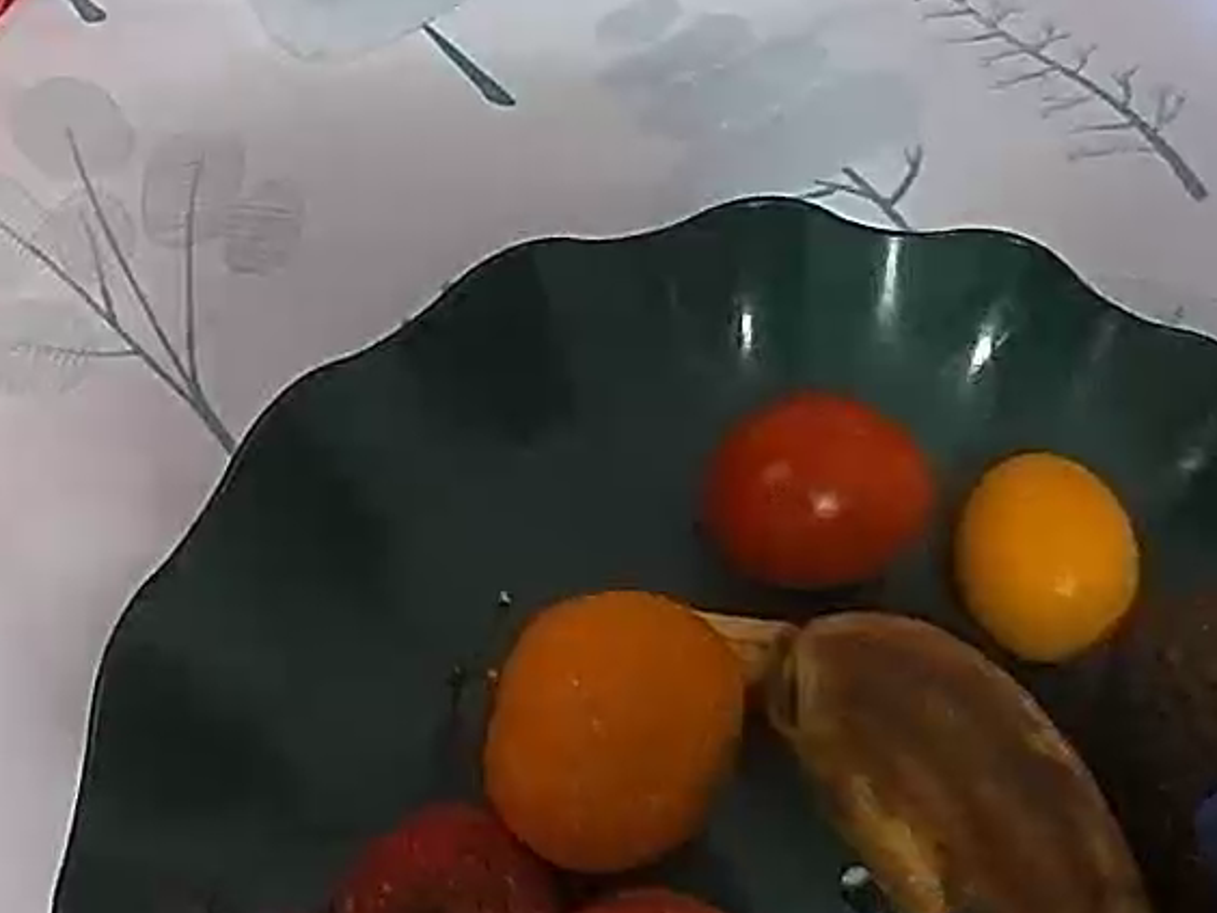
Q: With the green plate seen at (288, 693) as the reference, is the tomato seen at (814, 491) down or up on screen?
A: up
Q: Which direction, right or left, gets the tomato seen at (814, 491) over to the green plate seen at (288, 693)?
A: left
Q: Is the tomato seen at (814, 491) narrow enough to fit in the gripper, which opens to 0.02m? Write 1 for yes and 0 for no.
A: 0
